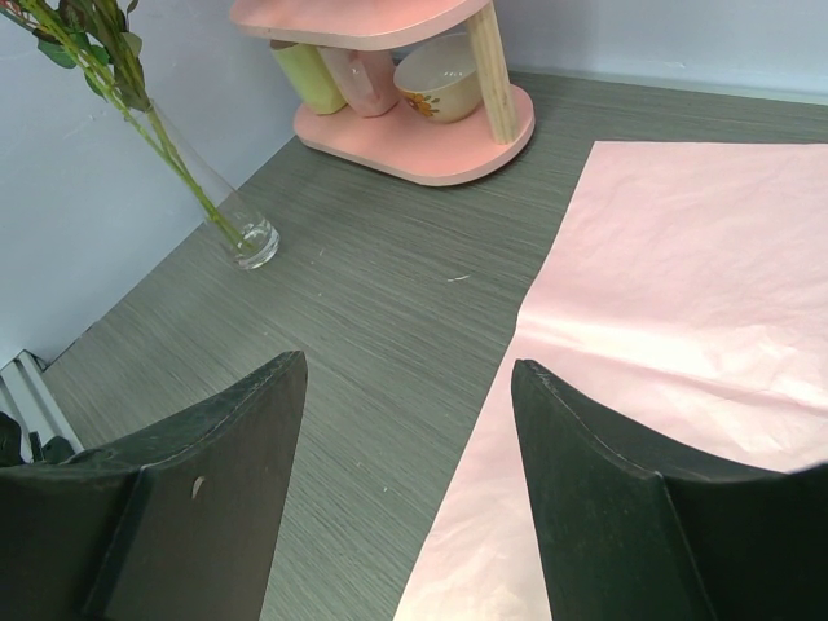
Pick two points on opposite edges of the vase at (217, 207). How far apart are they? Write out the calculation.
True size ≈ 20.0 cm
Edges: (139, 125), (269, 261)
Size in pixels = √((269 − 139)² + (261 − 125)²) = 188 px
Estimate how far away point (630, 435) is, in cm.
8.7
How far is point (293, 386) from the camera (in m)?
0.137
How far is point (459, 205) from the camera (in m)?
0.567
